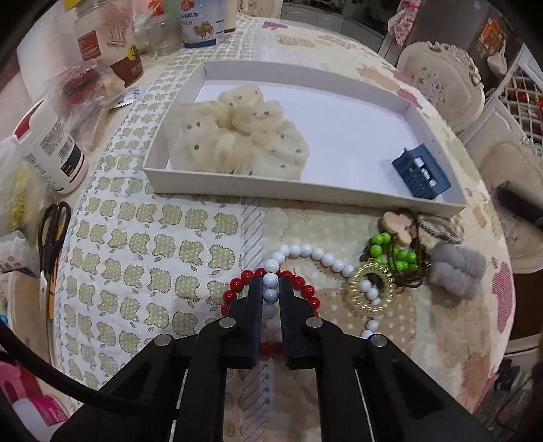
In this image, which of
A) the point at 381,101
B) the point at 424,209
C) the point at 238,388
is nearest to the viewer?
the point at 238,388

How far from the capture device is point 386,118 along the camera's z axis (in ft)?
0.84

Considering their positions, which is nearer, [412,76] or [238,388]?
[238,388]

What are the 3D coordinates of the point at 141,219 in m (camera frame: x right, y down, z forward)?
(-0.108, -0.008, 0.148)

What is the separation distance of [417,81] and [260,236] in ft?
3.34

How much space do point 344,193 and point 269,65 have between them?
0.721 feet

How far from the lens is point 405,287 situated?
15.5cm

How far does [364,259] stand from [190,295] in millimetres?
135

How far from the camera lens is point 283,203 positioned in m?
0.17

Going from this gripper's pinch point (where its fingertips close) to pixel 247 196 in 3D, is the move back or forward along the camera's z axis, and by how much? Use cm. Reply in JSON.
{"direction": "forward", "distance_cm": 3.3}

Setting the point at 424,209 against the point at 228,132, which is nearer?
the point at 228,132

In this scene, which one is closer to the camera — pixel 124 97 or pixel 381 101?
pixel 124 97

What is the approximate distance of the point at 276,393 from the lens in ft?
0.37

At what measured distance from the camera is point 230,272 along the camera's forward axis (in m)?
0.14

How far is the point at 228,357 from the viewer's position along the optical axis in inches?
2.38

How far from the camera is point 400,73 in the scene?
41.9 centimetres

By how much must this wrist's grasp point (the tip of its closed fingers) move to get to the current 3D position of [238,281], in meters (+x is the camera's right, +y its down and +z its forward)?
(-0.023, 0.001, 0.006)

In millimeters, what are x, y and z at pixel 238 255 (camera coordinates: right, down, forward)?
(-24, 19, 149)

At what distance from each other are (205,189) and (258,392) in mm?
154

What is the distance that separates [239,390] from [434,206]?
237 mm

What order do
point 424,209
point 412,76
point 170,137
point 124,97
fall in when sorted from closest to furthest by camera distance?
point 170,137, point 424,209, point 124,97, point 412,76

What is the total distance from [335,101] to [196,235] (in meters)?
0.26

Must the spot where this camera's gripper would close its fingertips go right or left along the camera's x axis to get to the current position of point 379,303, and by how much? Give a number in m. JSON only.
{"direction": "right", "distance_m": 0.083}

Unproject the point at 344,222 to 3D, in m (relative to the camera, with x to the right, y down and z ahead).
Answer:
(0.062, -0.005, 0.172)

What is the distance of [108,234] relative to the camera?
0.451 feet

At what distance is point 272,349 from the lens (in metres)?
0.12

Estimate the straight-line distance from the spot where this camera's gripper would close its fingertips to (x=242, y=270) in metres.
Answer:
0.03
